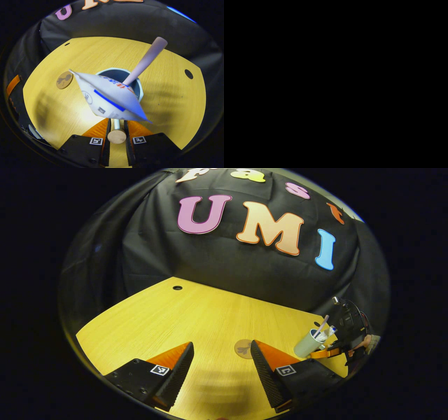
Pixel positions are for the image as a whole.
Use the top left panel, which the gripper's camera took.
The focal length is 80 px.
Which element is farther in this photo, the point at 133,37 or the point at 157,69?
the point at 133,37

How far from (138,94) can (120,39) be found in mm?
402

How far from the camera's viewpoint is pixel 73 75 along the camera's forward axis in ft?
0.820

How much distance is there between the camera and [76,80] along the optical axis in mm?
235

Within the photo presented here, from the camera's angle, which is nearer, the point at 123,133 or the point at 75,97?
the point at 123,133

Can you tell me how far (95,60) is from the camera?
0.898 feet

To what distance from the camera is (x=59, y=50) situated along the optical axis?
16.28 inches

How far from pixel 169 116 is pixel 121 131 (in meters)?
0.147

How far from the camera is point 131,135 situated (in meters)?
0.071

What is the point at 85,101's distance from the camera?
191 mm

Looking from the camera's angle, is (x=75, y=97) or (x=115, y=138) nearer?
(x=115, y=138)

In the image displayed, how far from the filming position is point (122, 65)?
241 millimetres

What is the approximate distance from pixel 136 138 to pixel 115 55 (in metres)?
0.292

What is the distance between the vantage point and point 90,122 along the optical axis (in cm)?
15.7

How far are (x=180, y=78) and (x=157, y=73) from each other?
0.098 metres

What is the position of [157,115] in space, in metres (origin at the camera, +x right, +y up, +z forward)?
(0.108, -0.084, 0.140)

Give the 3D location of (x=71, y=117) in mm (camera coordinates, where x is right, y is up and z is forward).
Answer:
(-117, -104, 169)
